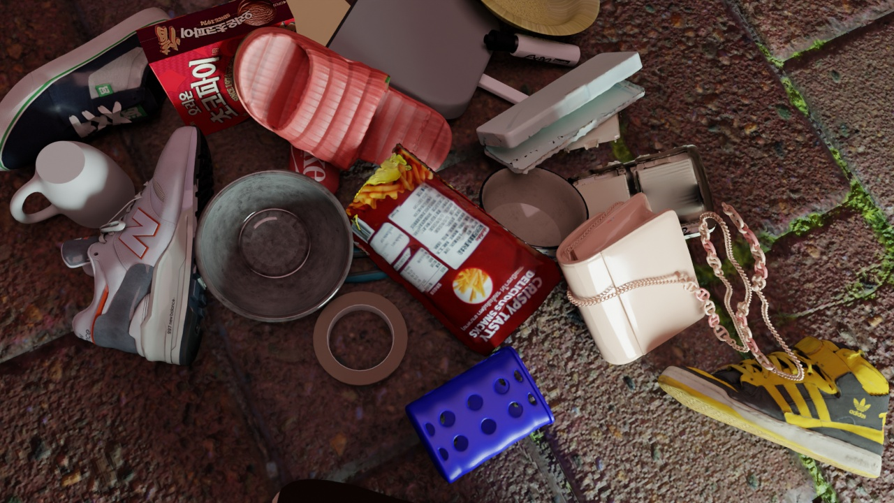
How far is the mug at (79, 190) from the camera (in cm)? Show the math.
Edges: (14, 193), (135, 193)
Physical size across the line of sight ≈ 11.7 cm
Apparent size = 135 - 14 = 121 px
Focal length ≈ 640 px
Depth = focal length * physical size / apparent size = 640 * 11.7 / 121 = 61.9 cm
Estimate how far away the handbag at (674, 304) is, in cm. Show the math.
Edges: (559, 246), (802, 380)
Physical size across the line of sight ≈ 25.3 cm
Apparent size = sqrt((802 - 559)^2 + (380 - 246)^2) = 277 px
Depth = focal length * physical size / apparent size = 640 * 25.3 / 277 = 58.5 cm
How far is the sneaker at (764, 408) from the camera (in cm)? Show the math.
Edges: (662, 371), (882, 454)
Physical size across the line of sight ≈ 24.2 cm
Apparent size = sqrt((882 - 662)^2 + (454 - 371)^2) = 235 px
Depth = focal length * physical size / apparent size = 640 * 24.2 / 235 = 65.9 cm
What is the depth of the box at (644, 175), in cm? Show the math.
Edges: (572, 183), (708, 184)
Physical size across the line of sight ≈ 15.2 cm
Apparent size = sqrt((708 - 572)^2 + (184 - 183)^2) = 136 px
Depth = focal length * physical size / apparent size = 640 * 15.2 / 136 = 71.5 cm
